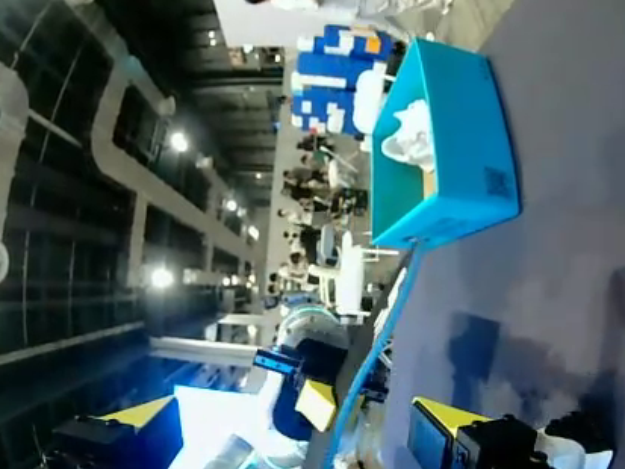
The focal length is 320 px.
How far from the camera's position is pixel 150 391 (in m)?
5.554

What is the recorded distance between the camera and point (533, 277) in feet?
1.145

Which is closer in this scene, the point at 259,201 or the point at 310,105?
the point at 310,105

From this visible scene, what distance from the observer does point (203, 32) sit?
5391 mm

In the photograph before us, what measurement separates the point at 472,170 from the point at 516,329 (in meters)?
0.227

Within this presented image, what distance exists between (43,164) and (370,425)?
19.180ft

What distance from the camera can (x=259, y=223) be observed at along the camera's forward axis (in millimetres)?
7116

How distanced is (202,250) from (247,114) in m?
3.363

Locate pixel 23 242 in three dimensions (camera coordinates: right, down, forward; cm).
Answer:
(-397.8, -10.3, 307.6)

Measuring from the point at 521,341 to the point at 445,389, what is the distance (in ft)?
0.835

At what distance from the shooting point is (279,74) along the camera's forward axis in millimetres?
6422

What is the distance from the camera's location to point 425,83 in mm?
420

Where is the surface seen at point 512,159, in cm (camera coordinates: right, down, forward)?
(29.9, -12.5, 40.5)

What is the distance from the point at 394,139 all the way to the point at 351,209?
444.7cm

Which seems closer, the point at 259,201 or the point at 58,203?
the point at 58,203

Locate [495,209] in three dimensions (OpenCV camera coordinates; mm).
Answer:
(255, -44, 394)

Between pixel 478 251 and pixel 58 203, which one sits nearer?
pixel 478 251

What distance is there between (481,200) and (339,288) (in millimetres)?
1977

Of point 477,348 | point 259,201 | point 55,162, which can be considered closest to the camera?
point 477,348

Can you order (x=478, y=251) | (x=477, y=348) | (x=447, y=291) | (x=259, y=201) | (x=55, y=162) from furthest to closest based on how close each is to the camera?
(x=259, y=201) → (x=55, y=162) → (x=447, y=291) → (x=478, y=251) → (x=477, y=348)

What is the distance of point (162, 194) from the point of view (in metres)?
6.391

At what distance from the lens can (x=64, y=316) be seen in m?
3.835

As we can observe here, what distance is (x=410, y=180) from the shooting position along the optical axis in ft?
2.536
